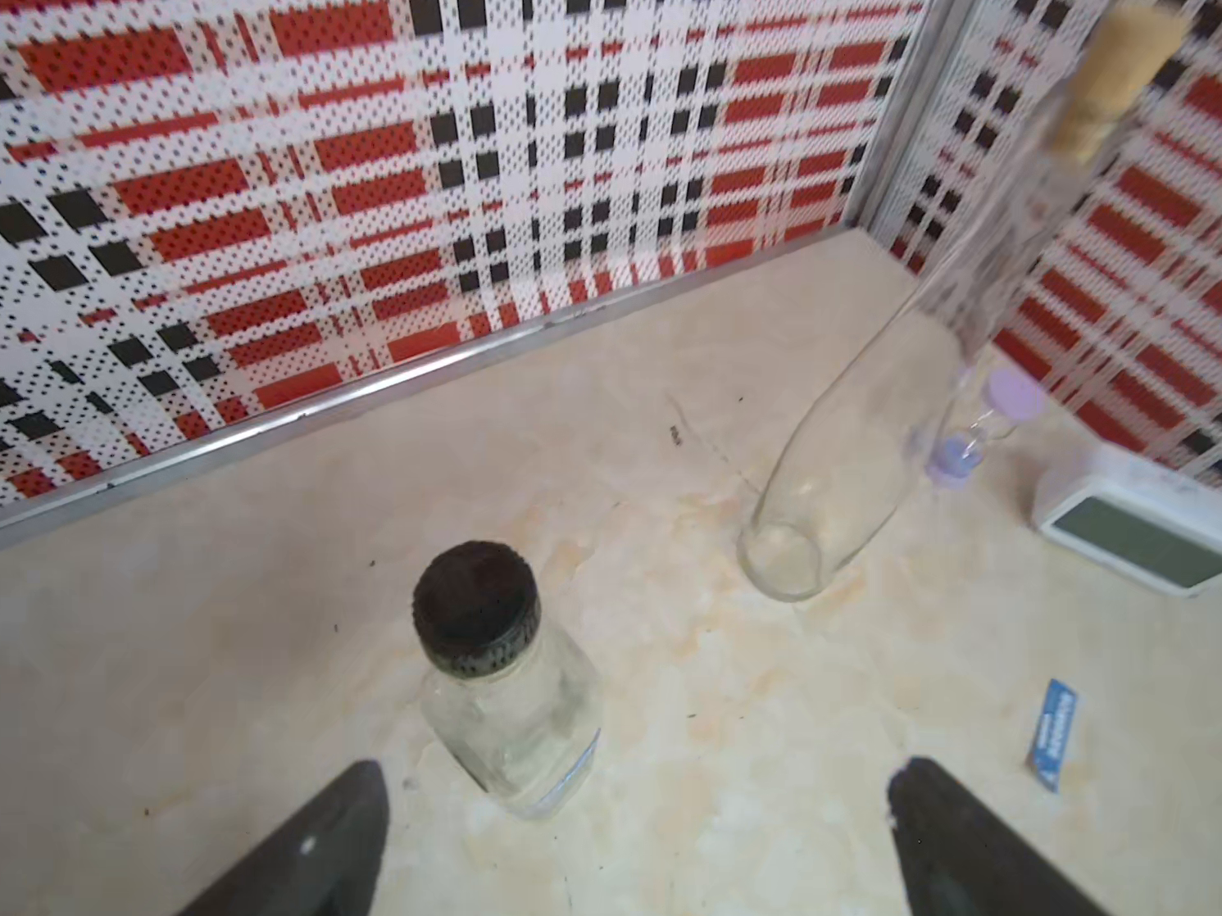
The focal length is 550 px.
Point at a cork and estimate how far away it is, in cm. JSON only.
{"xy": [1141, 32], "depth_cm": 15.7}
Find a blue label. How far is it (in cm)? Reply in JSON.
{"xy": [1048, 749], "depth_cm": 38.9}
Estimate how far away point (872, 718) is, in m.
0.389
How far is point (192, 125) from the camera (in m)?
0.330
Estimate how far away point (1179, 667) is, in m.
0.431
